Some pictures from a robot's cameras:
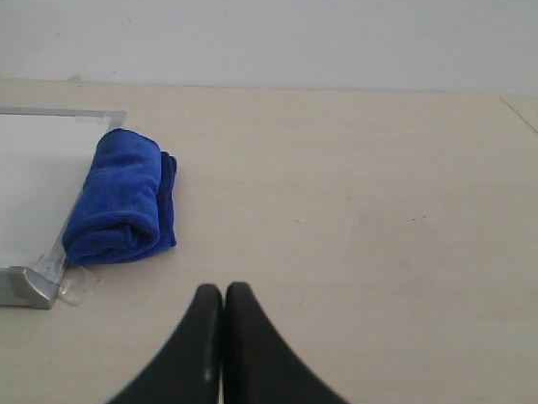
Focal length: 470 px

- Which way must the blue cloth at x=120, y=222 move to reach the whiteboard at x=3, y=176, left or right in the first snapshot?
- Left
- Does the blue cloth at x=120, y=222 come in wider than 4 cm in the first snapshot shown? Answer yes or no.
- Yes
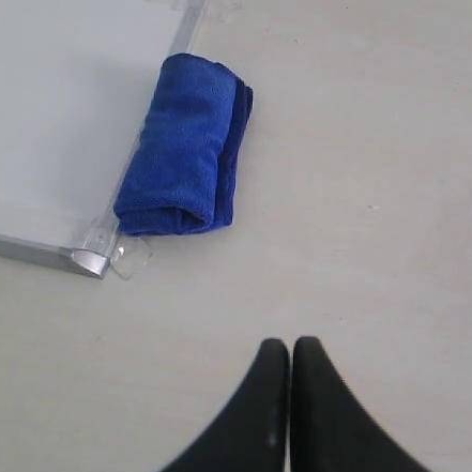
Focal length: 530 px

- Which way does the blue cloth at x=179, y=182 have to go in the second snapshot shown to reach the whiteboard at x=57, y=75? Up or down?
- Up
